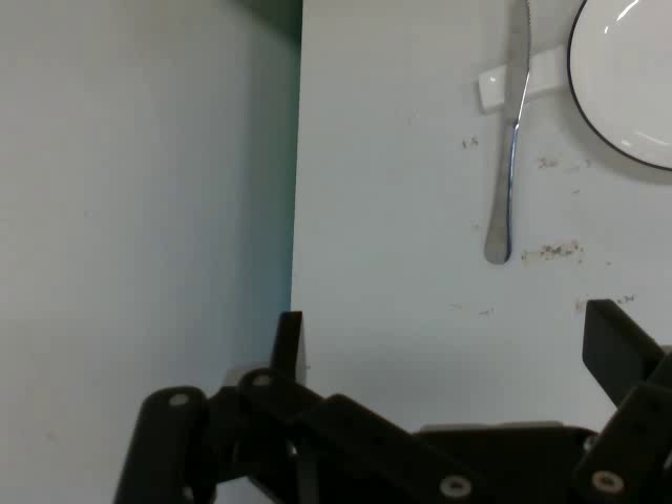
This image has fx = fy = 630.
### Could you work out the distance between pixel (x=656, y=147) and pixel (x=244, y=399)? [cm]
My estimate is 42.5 centimeters.

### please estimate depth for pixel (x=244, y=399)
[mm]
The depth is 131 millimeters.

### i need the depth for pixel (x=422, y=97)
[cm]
I'd estimate 56.4 centimeters.

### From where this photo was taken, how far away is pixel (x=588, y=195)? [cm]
49.2 centimeters from the camera.

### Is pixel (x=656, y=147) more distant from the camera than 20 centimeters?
yes

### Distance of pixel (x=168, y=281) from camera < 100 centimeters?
yes

